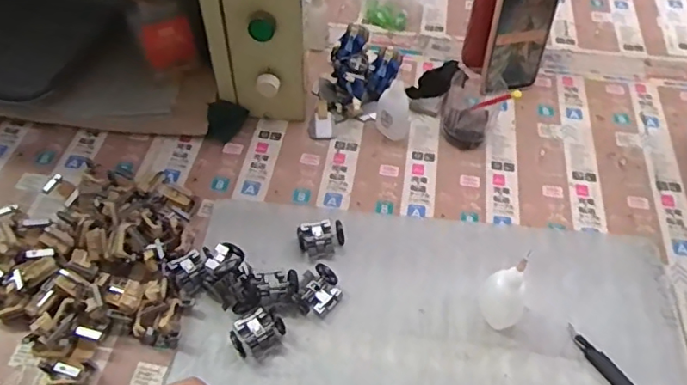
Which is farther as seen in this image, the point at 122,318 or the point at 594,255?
the point at 594,255

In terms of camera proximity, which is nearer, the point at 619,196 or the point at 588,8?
the point at 619,196

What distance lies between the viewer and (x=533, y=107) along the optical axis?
0.712m

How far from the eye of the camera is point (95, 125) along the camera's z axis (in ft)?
2.192

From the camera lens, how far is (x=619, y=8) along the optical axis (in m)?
0.832

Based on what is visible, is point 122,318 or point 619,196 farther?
point 619,196

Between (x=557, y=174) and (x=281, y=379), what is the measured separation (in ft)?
1.295

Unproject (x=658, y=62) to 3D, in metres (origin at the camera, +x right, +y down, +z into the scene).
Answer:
(0.438, -0.182, 0.760)

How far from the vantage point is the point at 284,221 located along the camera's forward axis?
23.51 inches

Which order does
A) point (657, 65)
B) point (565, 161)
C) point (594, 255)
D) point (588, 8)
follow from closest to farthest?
point (594, 255) → point (565, 161) → point (657, 65) → point (588, 8)

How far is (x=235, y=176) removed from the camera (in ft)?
2.090

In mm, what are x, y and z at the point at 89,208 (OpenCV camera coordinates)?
(-272, 17, 583)

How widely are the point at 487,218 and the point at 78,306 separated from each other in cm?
42.5

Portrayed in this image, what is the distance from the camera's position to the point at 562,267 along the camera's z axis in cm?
56.9

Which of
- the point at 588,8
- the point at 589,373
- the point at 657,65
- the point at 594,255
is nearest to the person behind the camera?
the point at 589,373

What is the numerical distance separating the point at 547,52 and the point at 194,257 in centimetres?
56.0

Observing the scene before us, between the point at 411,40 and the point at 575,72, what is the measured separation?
23.1 centimetres

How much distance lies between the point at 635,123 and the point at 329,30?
0.423 m

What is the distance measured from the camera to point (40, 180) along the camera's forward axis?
61.8 cm

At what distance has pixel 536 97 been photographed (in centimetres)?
72.3

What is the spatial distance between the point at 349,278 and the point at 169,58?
36.4 cm

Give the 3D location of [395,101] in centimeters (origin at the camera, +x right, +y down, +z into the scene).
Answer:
(6.2, -10.7, 64.5)

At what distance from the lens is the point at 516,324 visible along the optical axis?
0.531 metres
